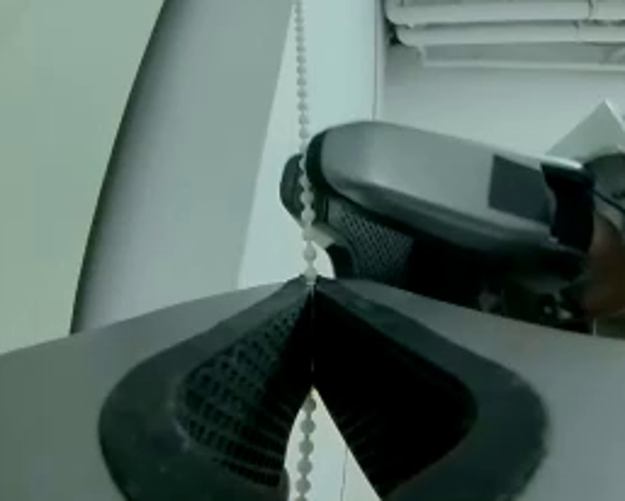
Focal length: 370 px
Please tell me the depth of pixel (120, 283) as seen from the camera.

30.2cm

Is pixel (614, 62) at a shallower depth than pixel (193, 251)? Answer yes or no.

no

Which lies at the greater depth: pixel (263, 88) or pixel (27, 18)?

pixel (263, 88)

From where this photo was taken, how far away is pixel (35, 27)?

19.3cm

